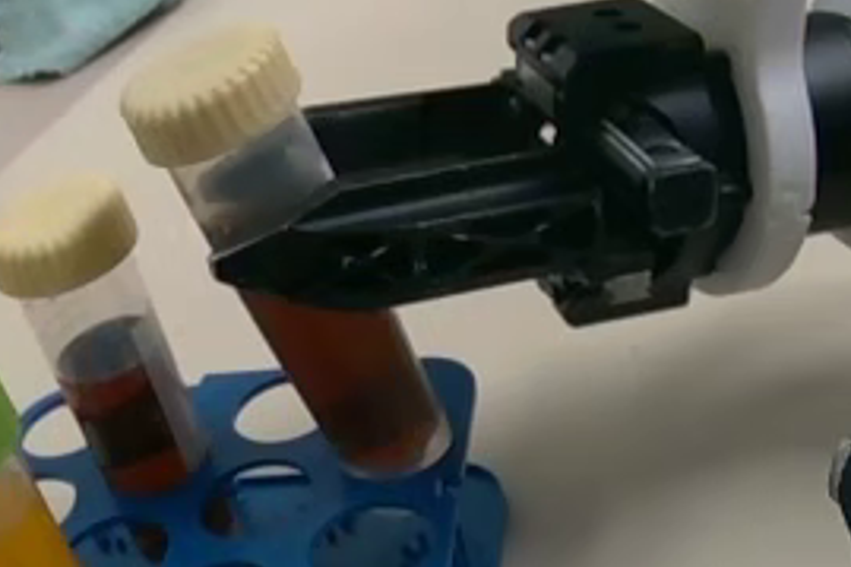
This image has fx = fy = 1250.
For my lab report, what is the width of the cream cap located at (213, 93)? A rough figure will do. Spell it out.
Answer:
three centimetres
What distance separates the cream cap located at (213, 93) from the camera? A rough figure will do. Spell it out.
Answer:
twenty-two centimetres
